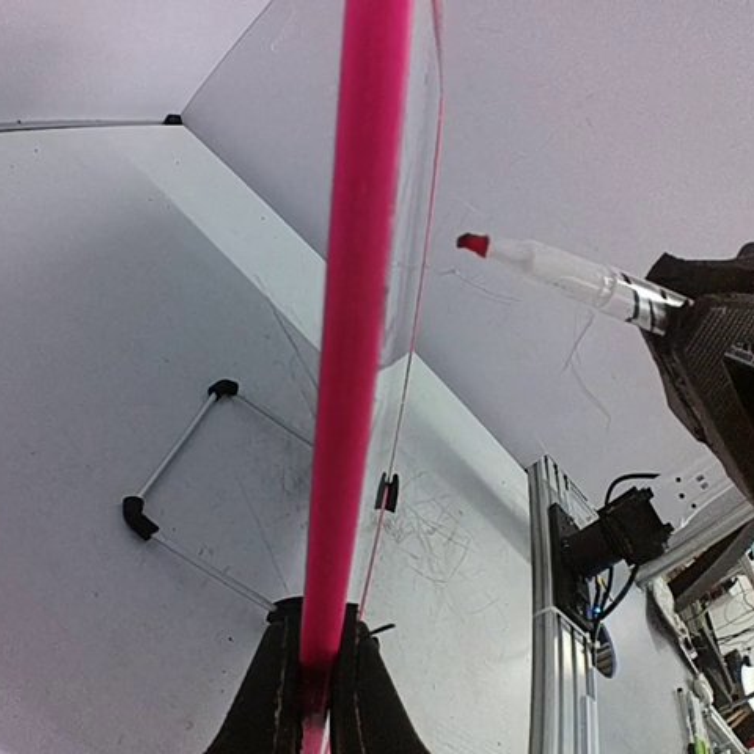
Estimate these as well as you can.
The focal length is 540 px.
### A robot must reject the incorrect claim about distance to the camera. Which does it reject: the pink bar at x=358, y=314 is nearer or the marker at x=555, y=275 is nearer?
the marker is nearer

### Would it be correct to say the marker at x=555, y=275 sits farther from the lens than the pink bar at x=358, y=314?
yes

